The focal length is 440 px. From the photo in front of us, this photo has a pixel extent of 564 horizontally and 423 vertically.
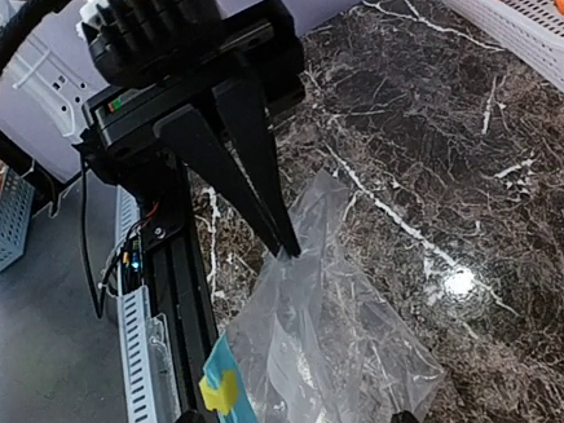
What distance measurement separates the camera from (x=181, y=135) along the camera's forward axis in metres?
0.172

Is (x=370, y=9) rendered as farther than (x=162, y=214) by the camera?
Yes

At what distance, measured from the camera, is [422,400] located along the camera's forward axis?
28.9 cm

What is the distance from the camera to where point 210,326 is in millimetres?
425

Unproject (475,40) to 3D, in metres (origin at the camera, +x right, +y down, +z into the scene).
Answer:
(0.230, -0.205, 0.469)

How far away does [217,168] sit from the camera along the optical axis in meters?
0.177

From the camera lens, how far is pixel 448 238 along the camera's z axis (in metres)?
0.355

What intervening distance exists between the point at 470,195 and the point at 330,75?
0.907 feet

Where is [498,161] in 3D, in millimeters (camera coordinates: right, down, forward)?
(197, -46, 369)

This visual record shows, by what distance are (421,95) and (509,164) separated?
0.469 ft

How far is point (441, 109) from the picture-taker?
43.8 centimetres

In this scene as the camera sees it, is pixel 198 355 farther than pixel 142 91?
Yes

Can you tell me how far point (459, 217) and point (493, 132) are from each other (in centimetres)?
10.1

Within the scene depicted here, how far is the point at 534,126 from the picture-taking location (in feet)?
1.208

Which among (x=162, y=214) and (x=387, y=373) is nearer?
(x=387, y=373)

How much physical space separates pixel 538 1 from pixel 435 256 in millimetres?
368

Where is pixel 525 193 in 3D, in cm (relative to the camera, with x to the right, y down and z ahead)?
(20.7, -1.5, 33.9)

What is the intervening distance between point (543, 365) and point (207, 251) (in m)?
0.355

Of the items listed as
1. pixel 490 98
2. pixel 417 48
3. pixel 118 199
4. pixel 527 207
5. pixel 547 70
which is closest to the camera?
pixel 527 207

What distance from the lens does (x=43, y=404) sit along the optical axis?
0.478 m

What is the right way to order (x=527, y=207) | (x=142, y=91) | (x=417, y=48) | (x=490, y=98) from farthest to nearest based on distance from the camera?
1. (x=417, y=48)
2. (x=490, y=98)
3. (x=527, y=207)
4. (x=142, y=91)

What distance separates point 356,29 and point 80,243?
0.520m

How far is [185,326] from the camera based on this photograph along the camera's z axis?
44.0 cm
